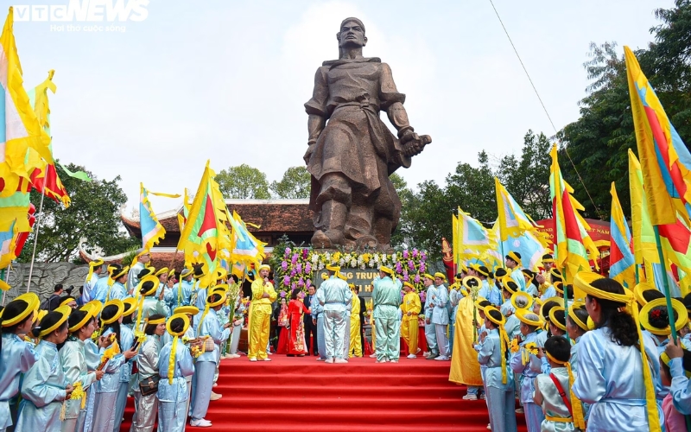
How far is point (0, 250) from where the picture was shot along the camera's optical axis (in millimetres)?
3957

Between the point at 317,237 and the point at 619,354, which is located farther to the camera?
the point at 317,237

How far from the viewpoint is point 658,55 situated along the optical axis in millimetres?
18031

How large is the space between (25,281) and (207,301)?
15526 mm

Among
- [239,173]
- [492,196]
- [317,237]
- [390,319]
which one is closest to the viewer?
[390,319]

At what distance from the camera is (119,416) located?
5922 mm

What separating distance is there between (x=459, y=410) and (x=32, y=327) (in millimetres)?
4823

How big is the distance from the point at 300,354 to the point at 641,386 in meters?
7.63

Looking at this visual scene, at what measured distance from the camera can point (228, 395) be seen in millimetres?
7129

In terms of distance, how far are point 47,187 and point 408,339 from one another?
6.56 meters

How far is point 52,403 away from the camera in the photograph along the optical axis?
4.07 meters

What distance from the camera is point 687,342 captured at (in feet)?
11.9

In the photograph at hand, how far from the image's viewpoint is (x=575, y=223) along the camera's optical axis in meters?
5.29

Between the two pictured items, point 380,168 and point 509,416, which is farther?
point 380,168

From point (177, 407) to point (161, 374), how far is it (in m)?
0.37

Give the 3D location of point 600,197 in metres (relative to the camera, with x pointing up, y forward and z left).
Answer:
(0.66, 19.03, -9.01)

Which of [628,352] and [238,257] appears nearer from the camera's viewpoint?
[628,352]

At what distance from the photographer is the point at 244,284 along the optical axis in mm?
16969

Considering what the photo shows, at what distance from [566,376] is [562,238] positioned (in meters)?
1.69

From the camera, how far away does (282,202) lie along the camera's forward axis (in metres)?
24.7

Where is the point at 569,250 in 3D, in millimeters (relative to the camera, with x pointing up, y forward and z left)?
(-328, 5180, -2154)

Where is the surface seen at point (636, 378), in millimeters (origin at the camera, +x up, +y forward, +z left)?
(-898, 2988, -1611)

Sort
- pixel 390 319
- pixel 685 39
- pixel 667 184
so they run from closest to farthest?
pixel 667 184 < pixel 390 319 < pixel 685 39
